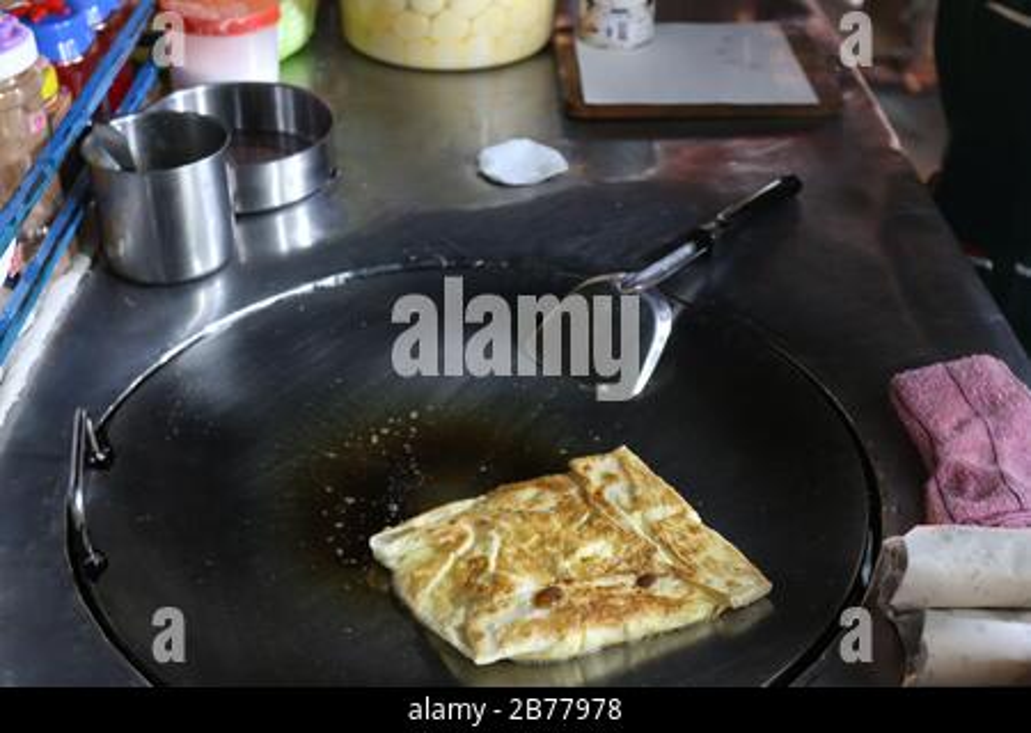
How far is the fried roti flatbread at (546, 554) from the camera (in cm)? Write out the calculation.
Edge pixels: (369, 544), (770, 589)
Physical size ≈ 28.2 cm
Size in the image = √((770 − 369)² + (589 − 544)²) = 404 px
Focal length ≈ 1310 px
Distance from the camera = focal length × physical size ÷ size in the image = 1310 × 28.2 ÷ 404 = 91.4 cm
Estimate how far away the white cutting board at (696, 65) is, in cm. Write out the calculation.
Edge pixels: (577, 63), (801, 65)
Physical size ≈ 27.7 cm
Size in the image = √((801 − 577)² + (65 − 63)²) = 224 px
Distance from the camera = focal length × physical size ÷ size in the image = 1310 × 27.7 ÷ 224 = 162.0 cm
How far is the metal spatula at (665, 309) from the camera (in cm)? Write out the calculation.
Edge pixels: (585, 296), (797, 176)
Physical size ≈ 22.6 cm
Size in the image = √((797 − 585)² + (296 − 176)²) = 244 px
Distance from the camera = focal length × physical size ÷ size in the image = 1310 × 22.6 ÷ 244 = 121.3 cm
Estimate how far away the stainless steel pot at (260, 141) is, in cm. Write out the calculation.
Edge pixels: (148, 109), (330, 109)
Physical size ≈ 19.9 cm
Size in the image = 330 − 148 = 182 px
Distance from the camera = focal length × physical size ÷ size in the image = 1310 × 19.9 ÷ 182 = 143.2 cm
